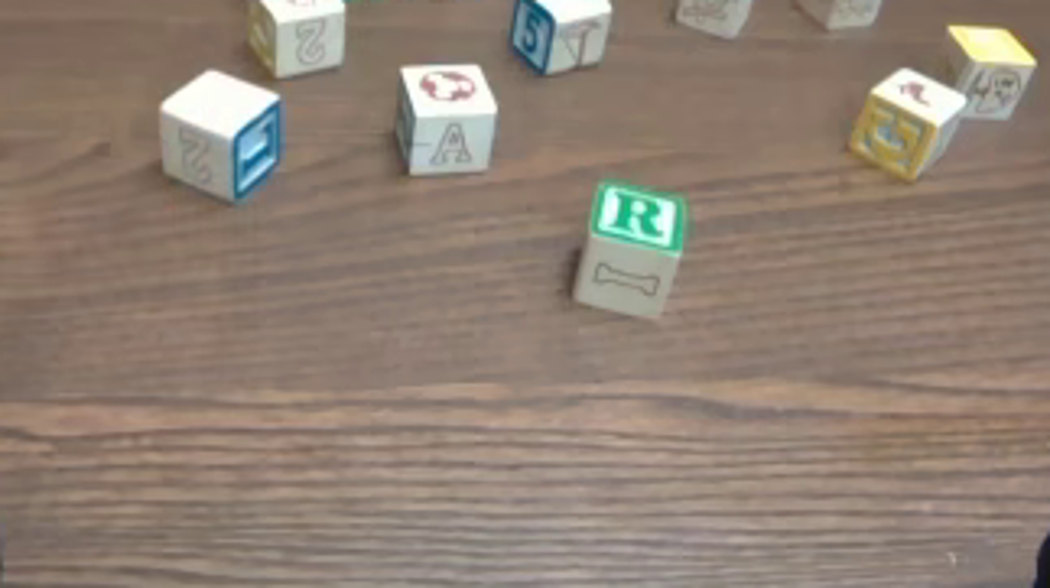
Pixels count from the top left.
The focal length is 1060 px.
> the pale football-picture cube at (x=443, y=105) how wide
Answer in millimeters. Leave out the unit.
35
